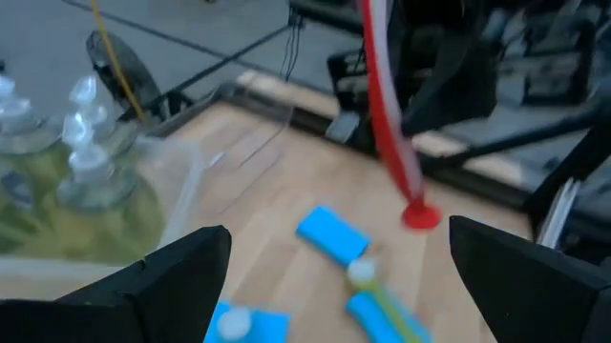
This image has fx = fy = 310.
[INFO] viewer distance to the point at x=220, y=117: 70.0 cm
[INFO] closer to camera (the point at x=236, y=313 vs the point at x=307, y=265): the point at x=236, y=313
[INFO] depth to the point at x=368, y=211: 56.1 cm
[INFO] which farther the point at x=2, y=211 or the point at x=500, y=141: the point at x=500, y=141
[INFO] range to the point at x=431, y=174: 64.8 cm
[INFO] the point at x=368, y=211 to the point at x=2, y=211 straight line: 48.5 cm
